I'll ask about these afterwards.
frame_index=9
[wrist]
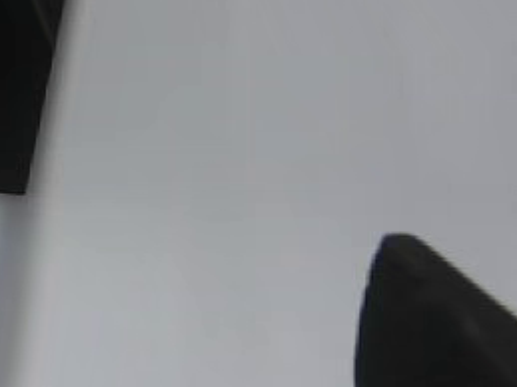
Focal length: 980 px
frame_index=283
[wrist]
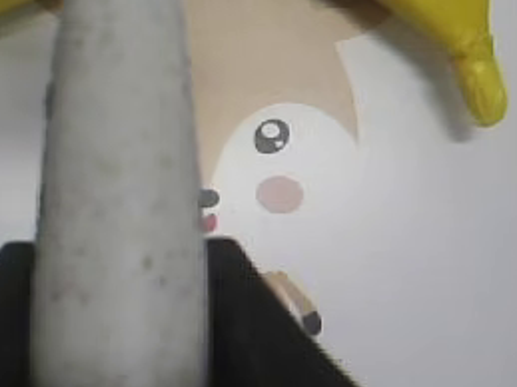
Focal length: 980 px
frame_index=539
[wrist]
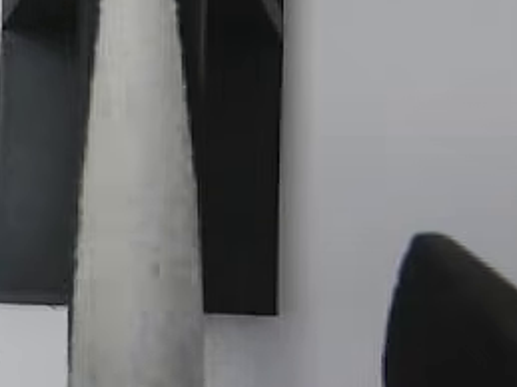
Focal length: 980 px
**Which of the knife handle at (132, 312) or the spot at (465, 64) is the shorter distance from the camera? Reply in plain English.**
The knife handle at (132, 312) sits closer.

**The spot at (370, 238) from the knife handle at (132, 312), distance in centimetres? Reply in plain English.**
Around 15.5 centimetres.

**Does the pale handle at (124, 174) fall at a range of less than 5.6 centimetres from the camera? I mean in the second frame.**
Nope

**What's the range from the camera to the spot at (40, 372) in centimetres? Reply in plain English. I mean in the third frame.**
26.5 centimetres.

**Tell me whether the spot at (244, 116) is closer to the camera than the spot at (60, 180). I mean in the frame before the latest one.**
Nope

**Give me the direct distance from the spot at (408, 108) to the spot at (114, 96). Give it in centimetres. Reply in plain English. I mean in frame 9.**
That's roughly 12.7 centimetres.

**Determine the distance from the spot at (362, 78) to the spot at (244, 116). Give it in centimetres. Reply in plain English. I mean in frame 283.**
Around 3.7 centimetres, point to point.

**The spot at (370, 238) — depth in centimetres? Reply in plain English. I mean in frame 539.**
About 27.7 centimetres.

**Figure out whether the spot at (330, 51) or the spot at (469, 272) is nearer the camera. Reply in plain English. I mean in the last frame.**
The spot at (469, 272) is nearer.

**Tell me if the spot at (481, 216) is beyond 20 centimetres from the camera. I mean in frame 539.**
Yep

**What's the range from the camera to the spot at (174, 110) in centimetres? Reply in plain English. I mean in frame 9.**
Roughly 41.8 centimetres from the viewpoint.

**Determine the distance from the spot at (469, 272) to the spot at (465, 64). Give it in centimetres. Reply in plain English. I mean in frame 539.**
My estimate is 17.8 centimetres.

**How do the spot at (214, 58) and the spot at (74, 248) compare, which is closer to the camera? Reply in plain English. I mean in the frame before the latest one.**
The nearer one is the spot at (74, 248).

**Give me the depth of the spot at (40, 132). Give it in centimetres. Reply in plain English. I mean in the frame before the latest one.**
It's 27.4 centimetres away.

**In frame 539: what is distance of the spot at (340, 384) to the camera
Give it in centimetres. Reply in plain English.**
I'd estimate 27.5 centimetres.

